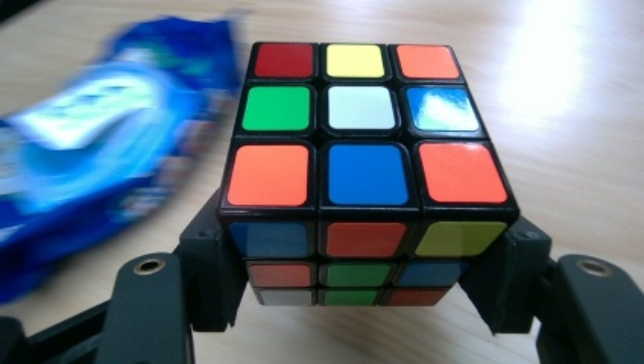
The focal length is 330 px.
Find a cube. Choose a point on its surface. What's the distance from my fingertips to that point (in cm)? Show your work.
Where the fingertips would meet: pixel (347, 207), depth: about 11.2 cm
Cube: pixel (365, 160), depth: about 6.9 cm
Ahead = object depth - fingertip depth = 6.9 - 11.2 = -4.3 cm
Right of the fingertips: about 0.0 cm
Down from the fingertips: about -1.3 cm
Total distance = sqrt(ahead^2 + right^2 + down^2) = sqrt((-4.3)^2 + 0.0^2 + (-1.3)^2) = 4.5 cm
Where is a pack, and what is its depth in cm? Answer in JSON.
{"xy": [91, 152], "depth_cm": 17.3}
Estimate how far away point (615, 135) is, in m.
0.160
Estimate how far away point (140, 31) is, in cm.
24.2
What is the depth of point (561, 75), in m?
0.192
